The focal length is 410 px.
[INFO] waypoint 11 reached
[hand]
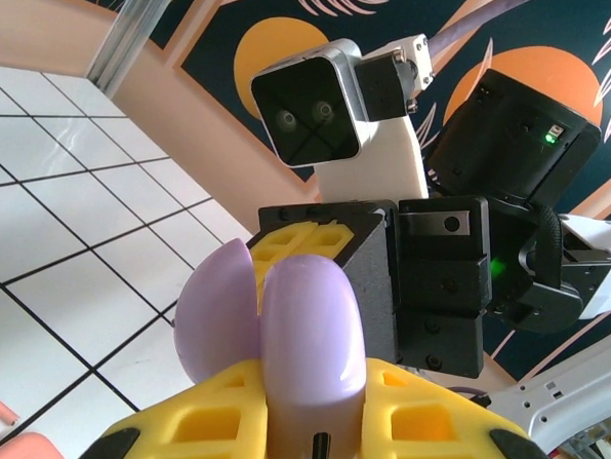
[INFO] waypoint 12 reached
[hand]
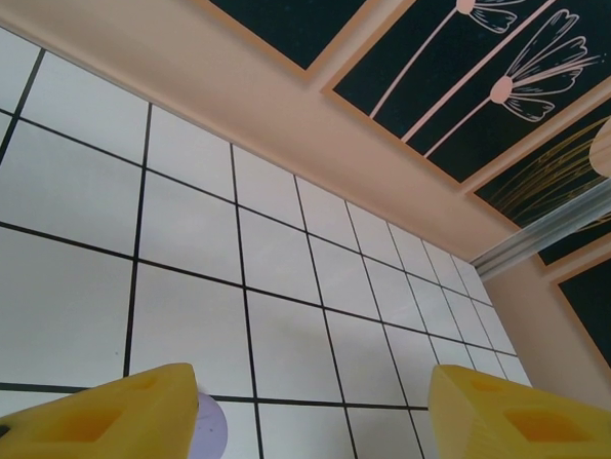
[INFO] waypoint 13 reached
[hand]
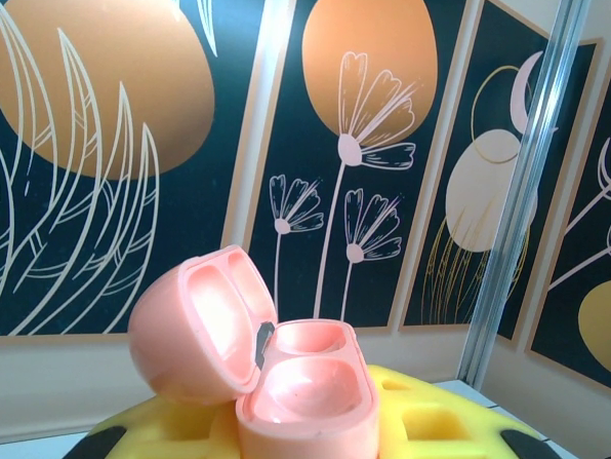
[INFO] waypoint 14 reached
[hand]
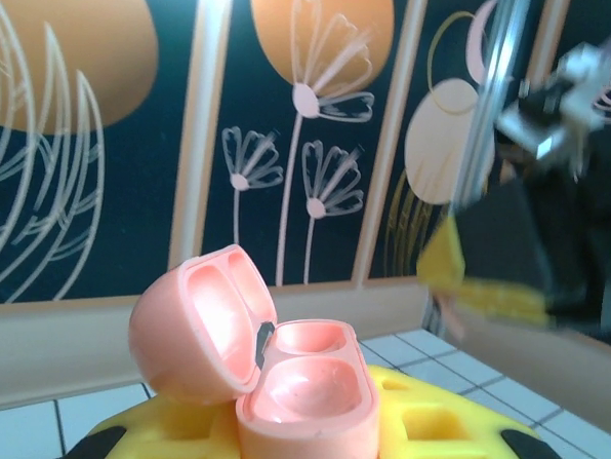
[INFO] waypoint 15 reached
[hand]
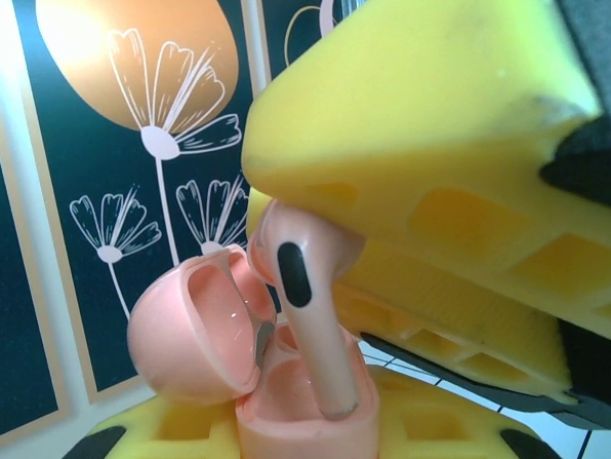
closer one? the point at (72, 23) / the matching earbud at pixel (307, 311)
the matching earbud at pixel (307, 311)
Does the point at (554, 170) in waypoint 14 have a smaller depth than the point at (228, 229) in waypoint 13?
yes
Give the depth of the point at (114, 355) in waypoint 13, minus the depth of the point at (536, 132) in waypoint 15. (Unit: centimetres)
49.2 centimetres
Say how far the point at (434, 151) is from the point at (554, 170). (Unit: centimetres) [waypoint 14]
approximately 65.6 centimetres
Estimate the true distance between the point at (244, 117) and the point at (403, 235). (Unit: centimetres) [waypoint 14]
approximately 42.2 centimetres
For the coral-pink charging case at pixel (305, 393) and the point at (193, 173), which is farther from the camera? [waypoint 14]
the point at (193, 173)
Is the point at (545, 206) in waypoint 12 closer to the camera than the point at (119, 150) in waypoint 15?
no
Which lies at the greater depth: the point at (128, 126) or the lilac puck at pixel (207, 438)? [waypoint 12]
the point at (128, 126)
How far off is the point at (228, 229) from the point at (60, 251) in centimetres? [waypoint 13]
approximately 20.4 centimetres
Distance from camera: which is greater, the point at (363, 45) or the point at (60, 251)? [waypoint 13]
the point at (363, 45)
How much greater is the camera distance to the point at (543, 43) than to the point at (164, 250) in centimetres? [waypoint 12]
approximately 16.2 centimetres
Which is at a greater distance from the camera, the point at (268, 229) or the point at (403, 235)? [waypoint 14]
the point at (403, 235)
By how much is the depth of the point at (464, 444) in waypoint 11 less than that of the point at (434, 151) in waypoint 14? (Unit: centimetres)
75.7 centimetres
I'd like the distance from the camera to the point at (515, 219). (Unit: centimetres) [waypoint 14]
approximately 18.4 centimetres
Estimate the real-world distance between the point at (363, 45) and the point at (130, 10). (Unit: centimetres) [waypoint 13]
approximately 32.3 centimetres
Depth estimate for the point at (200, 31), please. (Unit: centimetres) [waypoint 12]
approximately 41.5 centimetres
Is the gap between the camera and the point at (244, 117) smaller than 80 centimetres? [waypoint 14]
yes
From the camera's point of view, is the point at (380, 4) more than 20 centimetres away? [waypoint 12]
yes
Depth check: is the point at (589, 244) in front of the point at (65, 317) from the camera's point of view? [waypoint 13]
no
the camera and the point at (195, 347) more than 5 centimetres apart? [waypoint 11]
yes
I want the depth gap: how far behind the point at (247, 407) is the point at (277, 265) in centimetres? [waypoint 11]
approximately 2.1 centimetres
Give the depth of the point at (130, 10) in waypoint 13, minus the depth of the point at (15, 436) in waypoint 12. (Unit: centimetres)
39.0 centimetres
